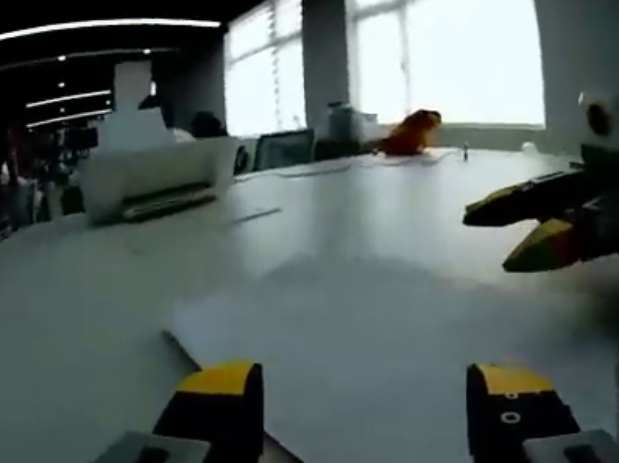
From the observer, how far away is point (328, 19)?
2758mm

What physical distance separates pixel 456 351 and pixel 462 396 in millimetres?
41

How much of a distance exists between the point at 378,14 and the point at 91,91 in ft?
17.78

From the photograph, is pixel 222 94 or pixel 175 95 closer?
pixel 222 94

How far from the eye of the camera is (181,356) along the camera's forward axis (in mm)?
211

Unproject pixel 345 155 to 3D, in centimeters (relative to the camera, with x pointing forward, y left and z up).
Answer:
(247.8, -27.1, 58.7)

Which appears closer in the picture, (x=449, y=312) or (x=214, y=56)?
(x=449, y=312)

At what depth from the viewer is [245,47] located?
3.81 meters

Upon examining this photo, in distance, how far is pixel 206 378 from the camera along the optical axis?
9.6 centimetres

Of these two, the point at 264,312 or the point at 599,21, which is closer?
the point at 264,312

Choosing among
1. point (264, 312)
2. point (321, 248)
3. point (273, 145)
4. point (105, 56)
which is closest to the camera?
point (264, 312)

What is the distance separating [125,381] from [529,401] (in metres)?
0.22

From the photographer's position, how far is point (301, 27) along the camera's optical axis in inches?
118.93

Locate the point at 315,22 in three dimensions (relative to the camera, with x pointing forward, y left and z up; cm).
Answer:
(287.8, 0.3, 211.9)

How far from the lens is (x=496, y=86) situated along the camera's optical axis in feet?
6.32

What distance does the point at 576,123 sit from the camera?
60.77 inches

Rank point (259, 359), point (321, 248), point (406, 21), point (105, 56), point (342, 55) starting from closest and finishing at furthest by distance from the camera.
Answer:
point (259, 359) < point (321, 248) < point (406, 21) < point (342, 55) < point (105, 56)

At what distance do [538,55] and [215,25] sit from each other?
3.87 metres

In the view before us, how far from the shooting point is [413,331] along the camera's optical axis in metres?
0.21

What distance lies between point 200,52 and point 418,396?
575.9 centimetres

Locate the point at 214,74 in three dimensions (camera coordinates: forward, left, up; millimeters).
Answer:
(4455, 1517, 2341)

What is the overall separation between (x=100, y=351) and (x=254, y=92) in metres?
4.11

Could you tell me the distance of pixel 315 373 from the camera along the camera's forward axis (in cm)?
18.2
